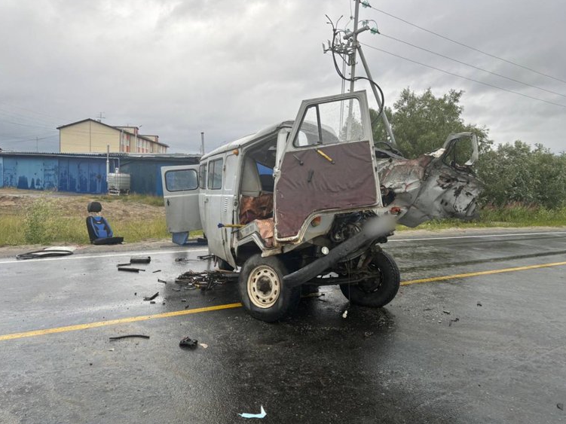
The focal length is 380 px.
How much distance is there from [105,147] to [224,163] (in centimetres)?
6246

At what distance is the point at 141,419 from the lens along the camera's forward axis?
266cm

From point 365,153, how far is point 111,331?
133 inches

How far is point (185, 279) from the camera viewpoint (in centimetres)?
645

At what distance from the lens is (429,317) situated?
4988 millimetres

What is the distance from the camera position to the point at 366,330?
4.40 meters

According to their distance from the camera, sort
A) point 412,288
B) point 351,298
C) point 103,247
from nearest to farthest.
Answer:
point 351,298 → point 412,288 → point 103,247

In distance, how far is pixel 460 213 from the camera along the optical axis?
14.5 feet

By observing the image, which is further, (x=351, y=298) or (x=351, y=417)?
(x=351, y=298)

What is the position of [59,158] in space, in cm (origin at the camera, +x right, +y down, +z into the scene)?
(-1998, -479, 3395)

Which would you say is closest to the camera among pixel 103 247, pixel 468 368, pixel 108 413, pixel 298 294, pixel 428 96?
pixel 108 413

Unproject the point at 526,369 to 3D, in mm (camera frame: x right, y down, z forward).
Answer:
(2310, 1494, 3595)

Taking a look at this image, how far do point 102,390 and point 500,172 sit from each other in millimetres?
23817

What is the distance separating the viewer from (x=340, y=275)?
16.3ft

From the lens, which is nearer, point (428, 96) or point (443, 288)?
point (443, 288)

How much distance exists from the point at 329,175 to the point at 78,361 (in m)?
3.02

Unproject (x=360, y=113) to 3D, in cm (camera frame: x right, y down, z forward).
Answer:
(84, -106, 408)

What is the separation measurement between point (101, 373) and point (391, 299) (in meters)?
3.53

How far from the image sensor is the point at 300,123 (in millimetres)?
4272

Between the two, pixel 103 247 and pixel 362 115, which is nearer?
pixel 362 115

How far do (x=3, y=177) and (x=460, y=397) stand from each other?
41.6 m

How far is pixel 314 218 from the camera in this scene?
13.7 ft

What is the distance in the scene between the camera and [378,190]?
12.8 ft
